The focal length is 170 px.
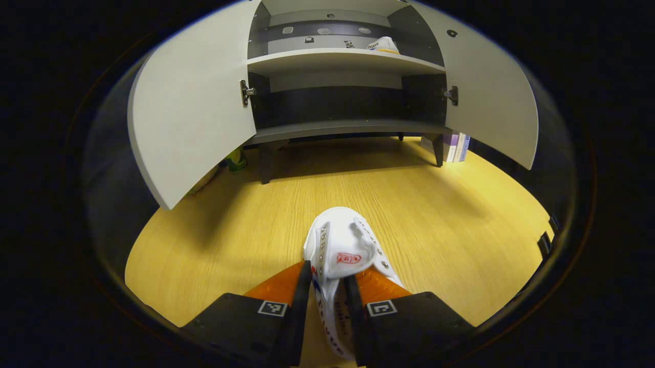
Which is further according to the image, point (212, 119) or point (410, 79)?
point (410, 79)

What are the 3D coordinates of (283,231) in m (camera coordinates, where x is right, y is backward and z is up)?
(-0.071, -0.248, -0.083)

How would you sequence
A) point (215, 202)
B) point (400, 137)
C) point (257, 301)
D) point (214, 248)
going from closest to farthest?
point (257, 301), point (214, 248), point (215, 202), point (400, 137)

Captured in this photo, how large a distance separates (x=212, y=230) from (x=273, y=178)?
0.697 ft

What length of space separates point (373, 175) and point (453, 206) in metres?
0.201

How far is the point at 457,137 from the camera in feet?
1.138

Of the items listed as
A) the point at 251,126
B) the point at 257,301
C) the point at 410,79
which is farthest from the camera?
the point at 410,79

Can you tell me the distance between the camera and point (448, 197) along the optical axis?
279 millimetres

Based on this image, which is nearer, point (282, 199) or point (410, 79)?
point (282, 199)

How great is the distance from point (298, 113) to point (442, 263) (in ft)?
1.993

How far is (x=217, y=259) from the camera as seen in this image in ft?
0.630

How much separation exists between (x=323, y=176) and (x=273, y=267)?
0.260 m

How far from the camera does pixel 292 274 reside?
11.5 cm

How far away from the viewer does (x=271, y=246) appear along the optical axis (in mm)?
222

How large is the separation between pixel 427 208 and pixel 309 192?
23.5cm

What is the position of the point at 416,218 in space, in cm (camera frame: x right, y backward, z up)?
(15.3, -24.4, -6.3)

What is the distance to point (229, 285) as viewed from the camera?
154 mm

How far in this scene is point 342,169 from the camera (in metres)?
0.411

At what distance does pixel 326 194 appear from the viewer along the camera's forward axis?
32.4 cm

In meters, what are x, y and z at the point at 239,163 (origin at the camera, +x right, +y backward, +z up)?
(-0.265, -0.444, 0.076)

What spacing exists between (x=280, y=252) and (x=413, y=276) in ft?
0.613

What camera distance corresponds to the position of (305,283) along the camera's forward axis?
4.01 inches
